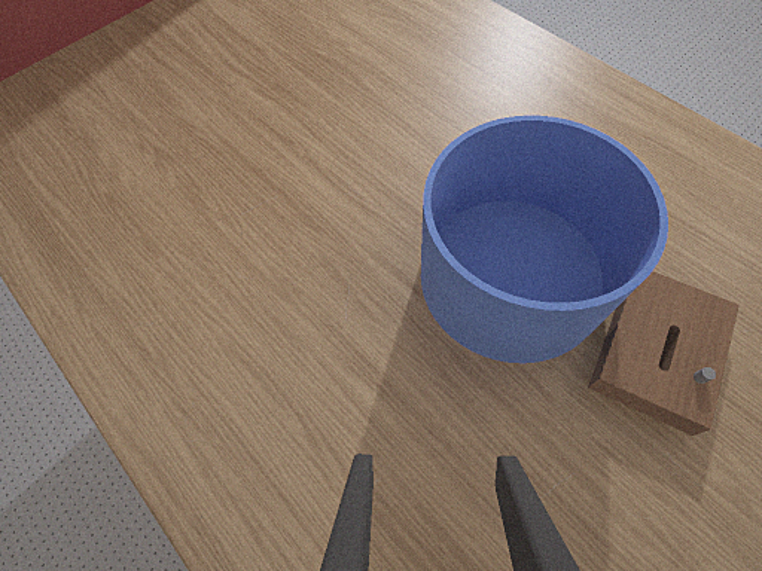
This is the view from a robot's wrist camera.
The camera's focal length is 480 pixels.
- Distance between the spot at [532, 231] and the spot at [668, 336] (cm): 11.3 centimeters
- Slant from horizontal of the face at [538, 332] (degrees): 89°
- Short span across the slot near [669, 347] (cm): 0.6 centimeters
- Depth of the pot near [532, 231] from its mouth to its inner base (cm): 8.0 centimeters
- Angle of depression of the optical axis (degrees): 63°
